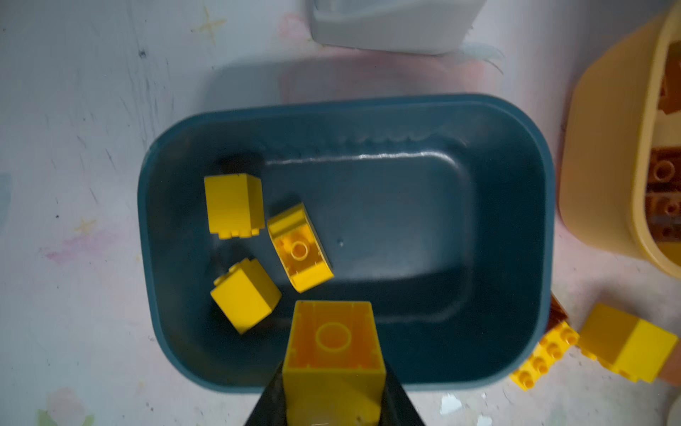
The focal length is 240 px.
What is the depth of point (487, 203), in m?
0.182
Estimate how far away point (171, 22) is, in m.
0.193
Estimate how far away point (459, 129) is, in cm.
16.0
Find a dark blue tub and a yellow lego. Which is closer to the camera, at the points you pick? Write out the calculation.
Dark blue tub: at (530, 228), depth ~ 14.7 cm
Yellow lego: at (333, 354), depth ~ 7.8 cm
Depths: 7.8 < 14.7
Closer: yellow lego
